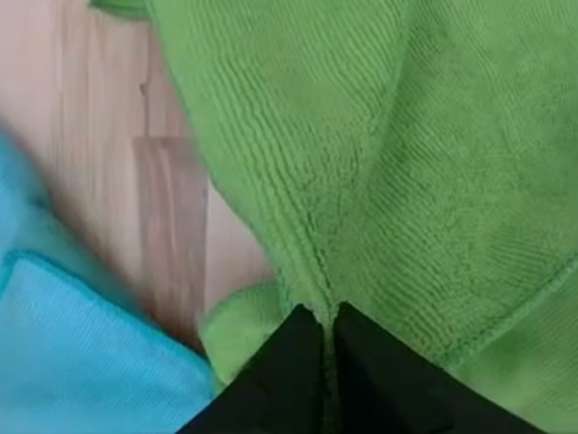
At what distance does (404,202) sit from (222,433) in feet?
0.547

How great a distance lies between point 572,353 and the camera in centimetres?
21.5

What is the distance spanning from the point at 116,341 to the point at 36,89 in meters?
0.136

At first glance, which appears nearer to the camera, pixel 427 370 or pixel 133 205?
pixel 427 370

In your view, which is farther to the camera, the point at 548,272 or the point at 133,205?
the point at 133,205

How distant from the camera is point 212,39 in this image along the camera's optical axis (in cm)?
16.5

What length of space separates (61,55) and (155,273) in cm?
12.0

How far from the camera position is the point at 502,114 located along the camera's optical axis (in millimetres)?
220

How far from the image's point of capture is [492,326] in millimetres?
213

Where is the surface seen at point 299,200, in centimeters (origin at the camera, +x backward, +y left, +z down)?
(-13.5, -0.2, -0.4)

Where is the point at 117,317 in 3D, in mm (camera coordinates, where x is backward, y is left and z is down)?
(-255, 81, 48)

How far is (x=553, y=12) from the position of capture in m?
0.219

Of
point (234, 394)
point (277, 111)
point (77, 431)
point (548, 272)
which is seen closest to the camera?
point (234, 394)

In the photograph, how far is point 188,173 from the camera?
0.266 meters

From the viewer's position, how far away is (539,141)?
0.715 feet

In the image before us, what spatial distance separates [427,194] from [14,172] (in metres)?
0.194

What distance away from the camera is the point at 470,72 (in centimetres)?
22.3

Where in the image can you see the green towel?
(307, 287)
